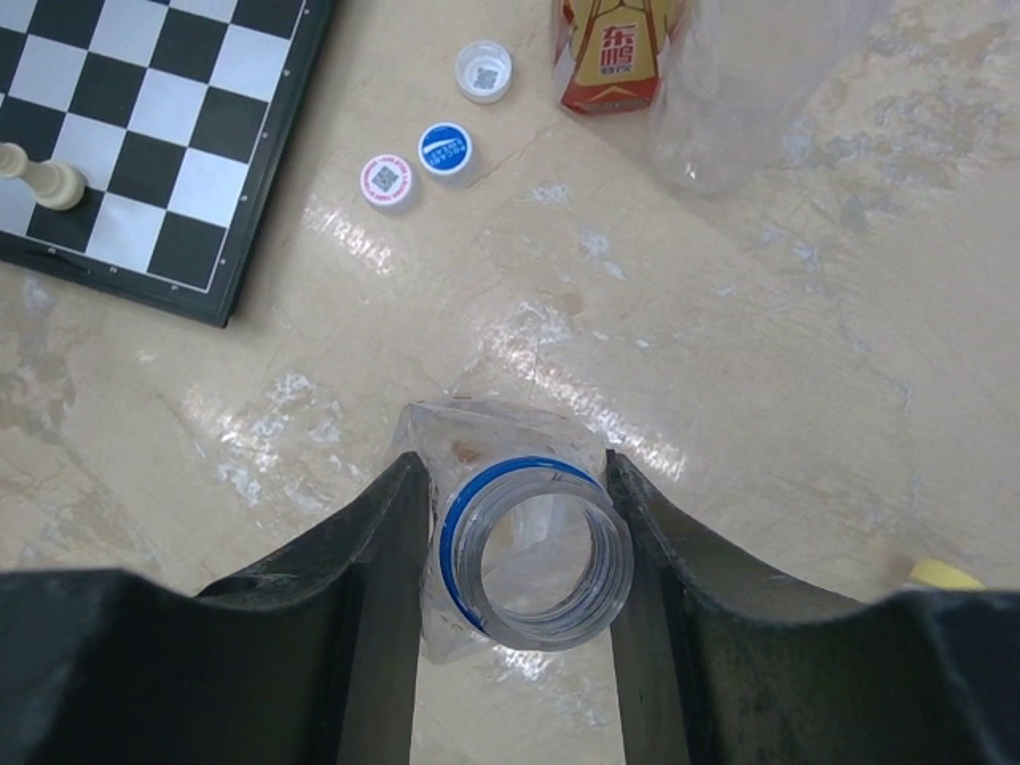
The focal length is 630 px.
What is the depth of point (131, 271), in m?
0.329
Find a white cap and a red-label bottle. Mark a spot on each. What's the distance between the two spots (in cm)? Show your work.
White cap: at (485, 72), depth ≈ 33.9 cm
Red-label bottle: at (612, 56), depth ≈ 28.0 cm
Offset across the image ≈ 6.5 cm
Depth offset = 33.9 − 28.0 = 5.9 cm
Distance = √(offset across the image² + depth offset²) = √(6.5² + 5.9²) = 8.8 cm
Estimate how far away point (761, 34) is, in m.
0.211
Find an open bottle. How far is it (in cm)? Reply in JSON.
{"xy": [534, 557], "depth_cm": 12.4}
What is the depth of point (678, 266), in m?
0.336
